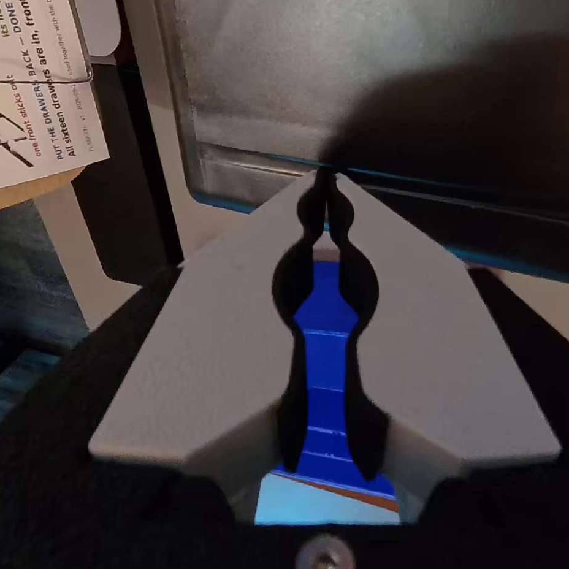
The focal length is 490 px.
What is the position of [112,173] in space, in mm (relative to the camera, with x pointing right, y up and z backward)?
(-163, 114, -490)

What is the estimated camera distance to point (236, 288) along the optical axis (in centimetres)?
9.4

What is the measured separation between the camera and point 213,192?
0.172 metres

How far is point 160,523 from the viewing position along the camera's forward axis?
0.064 metres

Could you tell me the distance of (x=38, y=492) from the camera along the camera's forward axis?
67mm

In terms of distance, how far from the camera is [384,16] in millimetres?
112

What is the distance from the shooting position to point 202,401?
75 millimetres

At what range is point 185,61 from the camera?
143mm

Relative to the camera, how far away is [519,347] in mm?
78

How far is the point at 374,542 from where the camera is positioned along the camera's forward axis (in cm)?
5.5
